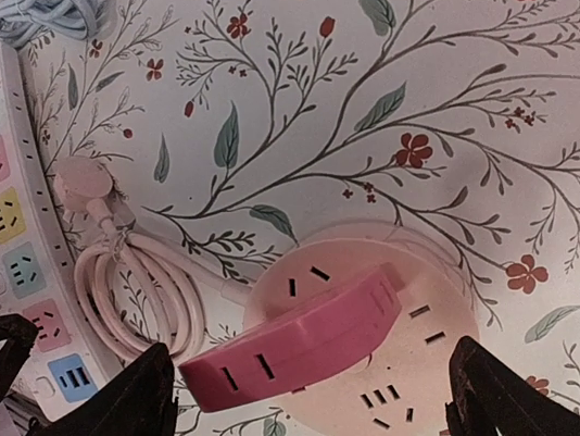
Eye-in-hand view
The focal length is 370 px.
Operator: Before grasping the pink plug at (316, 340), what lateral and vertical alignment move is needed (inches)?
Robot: right 0.0 inches / up 0.7 inches
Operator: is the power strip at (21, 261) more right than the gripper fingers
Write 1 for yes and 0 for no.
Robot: 0
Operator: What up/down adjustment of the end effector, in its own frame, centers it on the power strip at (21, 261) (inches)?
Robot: down 2.1 inches
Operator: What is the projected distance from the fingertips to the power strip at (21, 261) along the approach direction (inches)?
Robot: about 3.8 inches
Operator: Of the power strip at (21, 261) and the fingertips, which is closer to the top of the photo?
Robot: the power strip at (21, 261)
